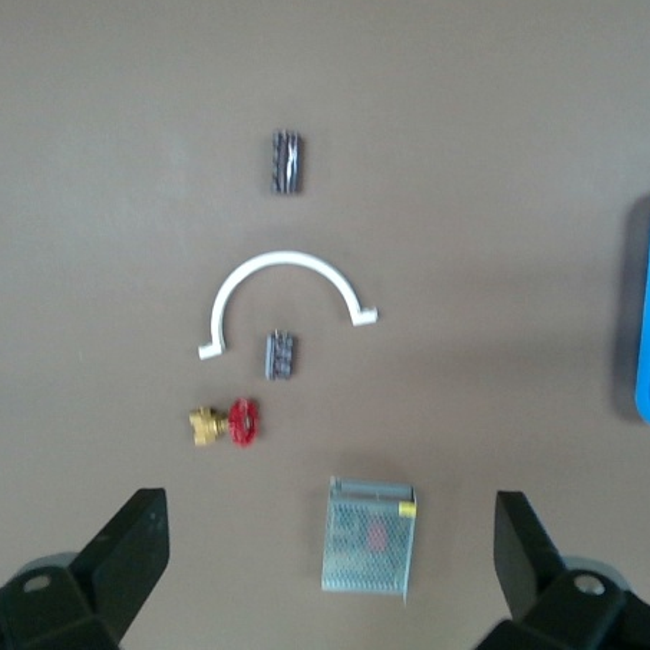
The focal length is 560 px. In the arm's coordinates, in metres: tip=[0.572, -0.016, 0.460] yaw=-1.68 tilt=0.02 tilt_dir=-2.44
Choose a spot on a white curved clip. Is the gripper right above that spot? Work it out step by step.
White curved clip: at (363, 316)
Spot straight below the gripper: (350, 324)
Error right in the picture ≈ 0.015 m
Error up in the picture ≈ 0.011 m
Picture right, in the arm's axes = (cos(yaw), sin(yaw)) = (cos(-1.68), sin(-1.68)) = (-0.109, -0.994)
Picture up, in the arm's axes = (-sin(yaw), cos(yaw)) = (0.994, -0.109)
Move = error right · picture right + error up · picture up = 0.015 · (-0.109, -0.994) + 0.011 · (0.994, -0.109) = (0.009, -0.016) m
Target = tip + move = (0.572, -0.016) + (0.009, -0.016) = (0.581, -0.032) m
Length of the move = √(0.009² + (-0.016)²) = 0.018 m
Lined up (within 0.02 m)? 0.018 < 0.02, so yes
